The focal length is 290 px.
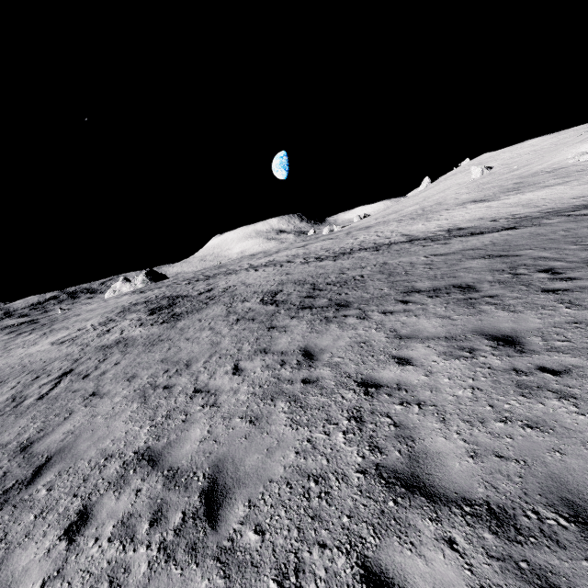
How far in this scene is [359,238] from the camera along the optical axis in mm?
41094

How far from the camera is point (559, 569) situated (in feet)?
7.47

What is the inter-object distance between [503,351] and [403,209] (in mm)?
65436

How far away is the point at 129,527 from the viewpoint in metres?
3.73

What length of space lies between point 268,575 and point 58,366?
51.0ft

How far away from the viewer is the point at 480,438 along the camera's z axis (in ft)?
12.0

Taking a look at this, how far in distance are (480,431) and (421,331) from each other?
141 inches

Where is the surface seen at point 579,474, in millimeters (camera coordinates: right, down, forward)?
(2843, 1799, 2930)

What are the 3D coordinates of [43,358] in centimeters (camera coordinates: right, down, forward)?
(-1418, 367, 1666)

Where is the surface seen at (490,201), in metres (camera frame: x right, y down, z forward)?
(22.58, -10.63, 33.84)

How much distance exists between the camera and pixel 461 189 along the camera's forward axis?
53.8m

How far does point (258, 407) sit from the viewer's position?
572cm

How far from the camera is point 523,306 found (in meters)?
7.04

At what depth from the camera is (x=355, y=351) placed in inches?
277

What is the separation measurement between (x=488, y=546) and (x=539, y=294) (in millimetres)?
7059

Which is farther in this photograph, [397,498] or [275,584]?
[397,498]

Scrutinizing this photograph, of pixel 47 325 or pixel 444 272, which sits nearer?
pixel 444 272

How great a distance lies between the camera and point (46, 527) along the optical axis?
4.09 m

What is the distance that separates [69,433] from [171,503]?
4514mm

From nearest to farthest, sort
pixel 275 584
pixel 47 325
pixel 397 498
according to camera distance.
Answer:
pixel 275 584 → pixel 397 498 → pixel 47 325

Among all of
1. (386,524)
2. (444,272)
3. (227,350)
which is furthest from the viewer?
(444,272)

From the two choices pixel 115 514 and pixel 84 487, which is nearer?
pixel 115 514

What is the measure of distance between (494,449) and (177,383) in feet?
23.4
